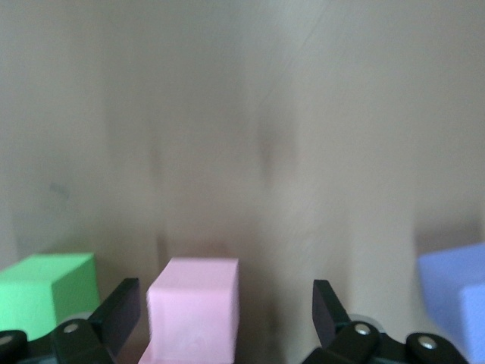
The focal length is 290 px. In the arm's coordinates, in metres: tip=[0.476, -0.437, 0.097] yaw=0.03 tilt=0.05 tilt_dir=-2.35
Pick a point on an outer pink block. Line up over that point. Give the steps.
Outer pink block: pixel (193, 304)
Going straight down, the gripper lands at: (237, 239)
Error right in the image ≈ -0.030 m
Error up in the image ≈ -0.032 m
Image right, in the arm's axes = (cos(yaw), sin(yaw)) = (cos(0.03), sin(0.03)) = (1.000, 0.030)
Image up, in the arm's axes = (-sin(yaw), cos(yaw)) = (-0.030, 1.000)
Move = error right * image right + error up * image up = -0.030 * (1.000, 0.030) + (-0.032) * (-0.030, 1.000) = (-0.029, -0.033) m
Goal = tip + move = (0.476, -0.437) + (-0.029, -0.033) = (0.447, -0.470) m
Length of the move = sqrt((-0.029)^2 + (-0.033)^2) = 0.044 m
Lined up to begin with (within 0.02 m)? 0.044 >= 0.02, so no
